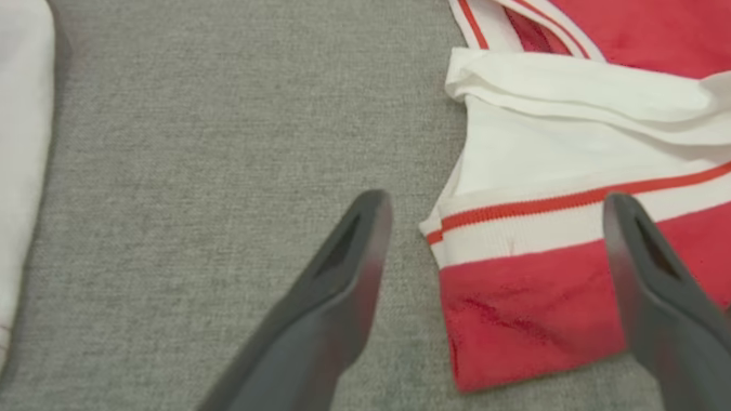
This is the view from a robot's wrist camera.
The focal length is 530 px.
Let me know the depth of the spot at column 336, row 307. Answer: Roughly 3.2 inches.
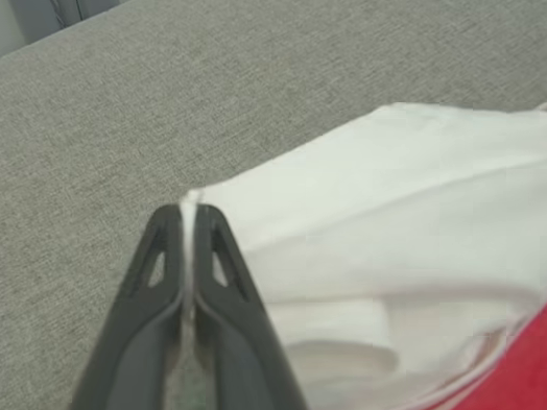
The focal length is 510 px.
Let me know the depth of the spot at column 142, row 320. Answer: Roughly 3.0 inches.
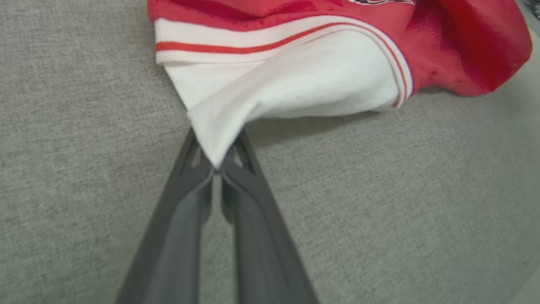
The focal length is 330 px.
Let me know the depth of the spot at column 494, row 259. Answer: Roughly 8.4 inches.
